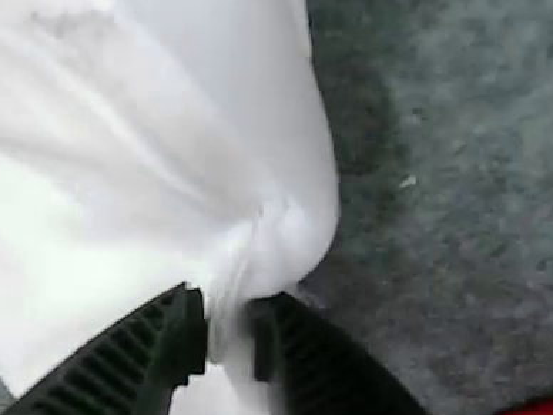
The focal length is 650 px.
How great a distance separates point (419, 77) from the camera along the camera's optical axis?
110 millimetres

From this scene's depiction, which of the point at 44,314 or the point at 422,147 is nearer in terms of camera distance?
the point at 422,147

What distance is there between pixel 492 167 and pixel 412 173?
0.045 ft

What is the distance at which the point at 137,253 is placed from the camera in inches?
5.18

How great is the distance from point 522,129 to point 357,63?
1.20 inches

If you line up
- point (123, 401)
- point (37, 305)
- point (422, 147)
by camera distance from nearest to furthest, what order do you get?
point (123, 401), point (422, 147), point (37, 305)

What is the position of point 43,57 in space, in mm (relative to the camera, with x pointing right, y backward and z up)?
(-41, -112, 26)

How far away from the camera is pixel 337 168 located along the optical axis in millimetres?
122

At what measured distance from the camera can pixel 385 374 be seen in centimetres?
10.2

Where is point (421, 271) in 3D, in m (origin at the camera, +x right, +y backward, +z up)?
(0.030, -0.135, -0.013)

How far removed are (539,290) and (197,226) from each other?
0.070 m

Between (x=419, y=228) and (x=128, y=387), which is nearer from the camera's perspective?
(x=128, y=387)

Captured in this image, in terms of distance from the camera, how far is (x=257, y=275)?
12.5 cm

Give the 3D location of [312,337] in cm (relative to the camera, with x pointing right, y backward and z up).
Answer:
(0.6, -11.2, -2.2)

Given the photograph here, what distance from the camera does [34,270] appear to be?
5.39 inches

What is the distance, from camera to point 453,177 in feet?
0.396

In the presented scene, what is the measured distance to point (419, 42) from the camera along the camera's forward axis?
106 millimetres

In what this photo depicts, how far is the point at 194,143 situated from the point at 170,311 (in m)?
0.031

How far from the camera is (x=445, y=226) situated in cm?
12.8

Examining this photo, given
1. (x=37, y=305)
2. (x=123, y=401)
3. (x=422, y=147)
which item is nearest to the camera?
(x=123, y=401)

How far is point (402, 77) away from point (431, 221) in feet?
0.102

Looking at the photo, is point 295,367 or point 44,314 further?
point 44,314
